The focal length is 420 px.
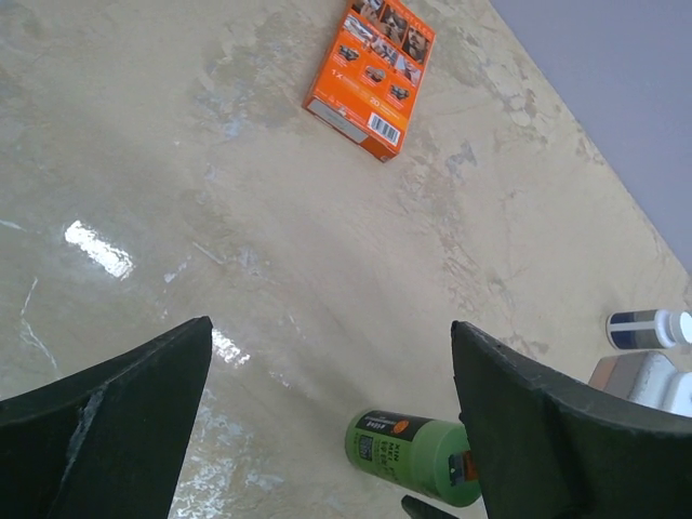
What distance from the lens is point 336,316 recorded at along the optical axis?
0.359 metres

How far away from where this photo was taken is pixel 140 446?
0.098m

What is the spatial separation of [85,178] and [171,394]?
229 millimetres

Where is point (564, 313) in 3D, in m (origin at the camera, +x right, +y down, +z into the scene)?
(0.270, 0.064, 0.533)

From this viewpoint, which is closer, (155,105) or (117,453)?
(117,453)

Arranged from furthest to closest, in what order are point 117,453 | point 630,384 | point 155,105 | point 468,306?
1. point 468,306
2. point 155,105
3. point 630,384
4. point 117,453

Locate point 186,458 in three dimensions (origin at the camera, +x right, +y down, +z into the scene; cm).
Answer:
(-11.1, 13.0, 27.8)

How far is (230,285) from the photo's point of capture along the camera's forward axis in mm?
317

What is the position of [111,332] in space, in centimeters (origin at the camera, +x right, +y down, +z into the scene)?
(-15.6, 4.5, 27.0)

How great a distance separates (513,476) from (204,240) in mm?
272

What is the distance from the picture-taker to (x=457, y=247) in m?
0.454

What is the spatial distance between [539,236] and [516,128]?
0.148m

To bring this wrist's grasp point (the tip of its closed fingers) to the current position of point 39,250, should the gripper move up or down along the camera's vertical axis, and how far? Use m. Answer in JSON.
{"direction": "up", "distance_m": 0.032}

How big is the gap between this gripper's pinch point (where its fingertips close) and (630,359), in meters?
0.115

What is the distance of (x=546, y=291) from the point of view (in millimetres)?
521

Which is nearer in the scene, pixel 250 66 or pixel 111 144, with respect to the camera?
pixel 111 144

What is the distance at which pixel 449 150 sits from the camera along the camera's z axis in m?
0.477

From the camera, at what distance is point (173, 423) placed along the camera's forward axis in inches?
4.58

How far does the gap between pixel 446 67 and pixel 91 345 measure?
1.531 ft

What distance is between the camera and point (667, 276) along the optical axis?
27.87 inches

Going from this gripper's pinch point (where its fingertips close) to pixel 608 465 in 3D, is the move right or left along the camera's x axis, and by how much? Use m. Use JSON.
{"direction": "right", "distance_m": 0.045}

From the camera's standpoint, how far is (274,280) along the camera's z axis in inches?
13.22

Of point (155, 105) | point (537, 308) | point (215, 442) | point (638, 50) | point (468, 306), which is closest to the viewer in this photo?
point (215, 442)

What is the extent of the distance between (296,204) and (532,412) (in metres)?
0.300

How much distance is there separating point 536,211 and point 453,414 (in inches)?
11.43

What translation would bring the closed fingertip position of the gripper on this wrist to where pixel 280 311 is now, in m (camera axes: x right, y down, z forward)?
(-0.049, 0.014, 0.185)

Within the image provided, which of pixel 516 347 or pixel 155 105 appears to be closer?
pixel 155 105
